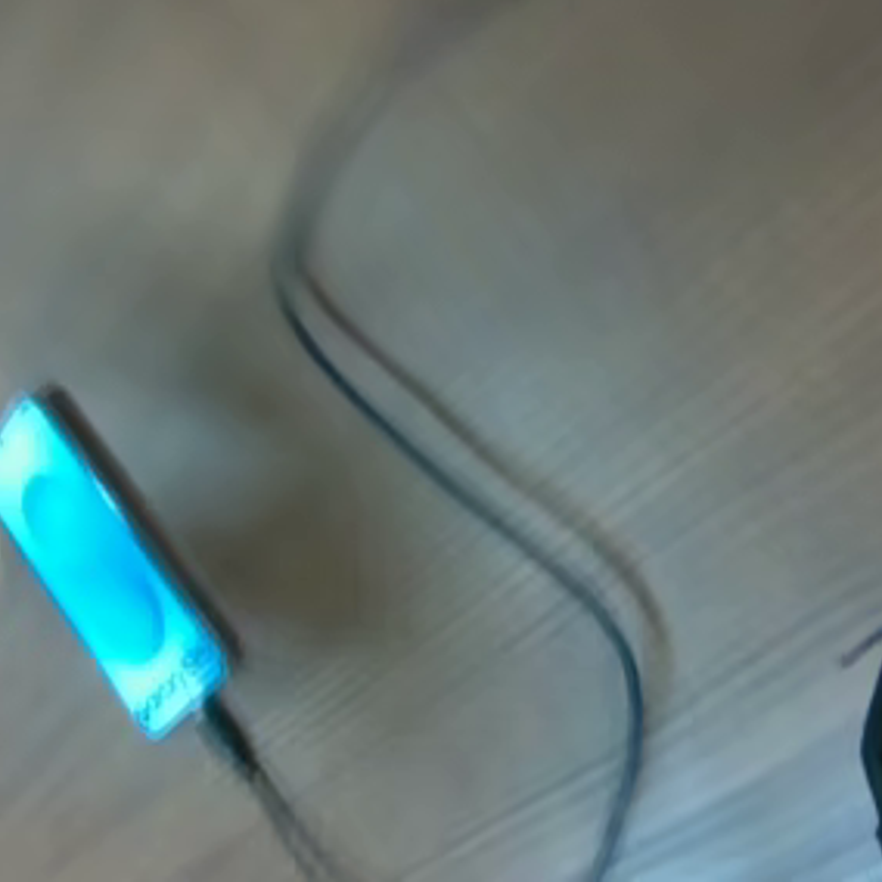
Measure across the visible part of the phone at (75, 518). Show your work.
Physical size ≈ 14.7 cm
Edge pixels: (6, 414), (200, 703)
Apparent size = √((200 − 6)² + (703 − 414)²) = 348 px
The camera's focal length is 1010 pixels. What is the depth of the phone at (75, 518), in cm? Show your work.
Depth = focal length × physical size ÷ apparent size = 1010 × 14.7 ÷ 348 = 42.7 cm
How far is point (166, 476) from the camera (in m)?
0.404
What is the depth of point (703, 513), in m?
0.294
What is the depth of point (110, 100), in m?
0.386
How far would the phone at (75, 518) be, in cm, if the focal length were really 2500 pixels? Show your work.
Depth = focal length × physical size ÷ apparent size = 2500 × 14.7 ÷ 348 = 105.6 cm
